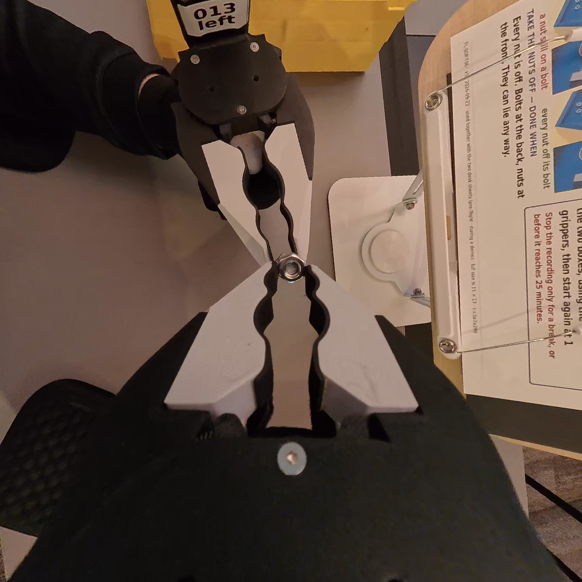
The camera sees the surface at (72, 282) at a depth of 316 millimeters.
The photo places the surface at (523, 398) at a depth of 178 millimeters.
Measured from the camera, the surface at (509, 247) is 178 millimeters away.
